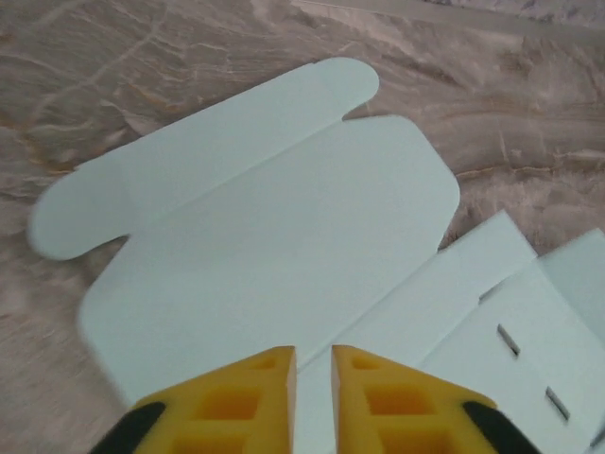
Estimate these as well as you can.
Which is more close to camera, pixel (x=229, y=192) or pixel (x=495, y=248)? Pixel (x=229, y=192).
In this picture, how far from the camera is pixel (x=168, y=44)? Roughly is fine. Don't use digits. Two hundred fifteen millimetres.
closer to camera: pixel (x=160, y=320) or pixel (x=388, y=330)? Pixel (x=160, y=320).
Find the depth of the paper box @ (x=284, y=227). Roughly is fine. Don't use digits. Two hundred four millimetres.
Is pixel (x=148, y=231) less than 130 millimetres away from where the picture was taken? Return a boolean. False
Length of the straight line joining pixel (x=84, y=234) and the paper box @ (x=284, y=227)? Roughly is fine. Don't use digits. Ninety-eight millimetres.
What's the camera's distance to pixel (x=84, y=234)? Roughly is fine. Don't use digits. One hundred seventy-five millimetres.
